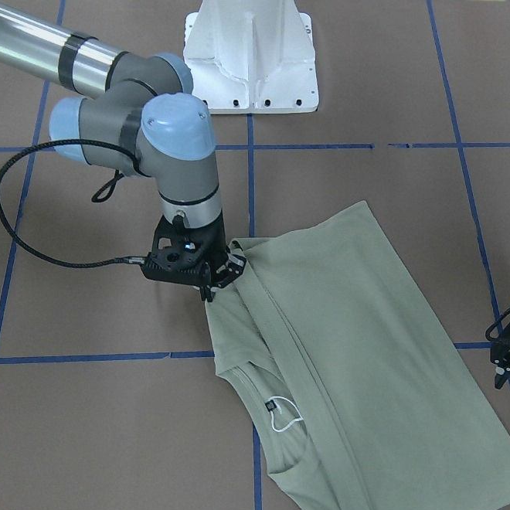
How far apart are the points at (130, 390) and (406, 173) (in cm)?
61.9
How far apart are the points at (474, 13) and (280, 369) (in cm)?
92.0
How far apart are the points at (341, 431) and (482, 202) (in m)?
0.50
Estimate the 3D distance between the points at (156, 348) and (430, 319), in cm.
43.8
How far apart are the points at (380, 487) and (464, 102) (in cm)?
76.1
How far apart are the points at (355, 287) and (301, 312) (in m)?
0.10
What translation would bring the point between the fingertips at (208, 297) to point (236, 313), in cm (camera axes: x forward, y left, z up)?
1.0, -4.3, -2.6
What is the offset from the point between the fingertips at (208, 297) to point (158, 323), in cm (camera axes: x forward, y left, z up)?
0.8, 8.0, -4.2
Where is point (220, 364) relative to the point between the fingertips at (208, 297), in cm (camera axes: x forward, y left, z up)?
-3.4, -2.4, -10.1
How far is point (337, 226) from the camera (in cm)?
90.2
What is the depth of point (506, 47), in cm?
113.9
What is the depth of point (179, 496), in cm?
74.7
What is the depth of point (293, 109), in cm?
102.9
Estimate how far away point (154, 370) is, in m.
0.81
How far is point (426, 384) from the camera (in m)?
0.81
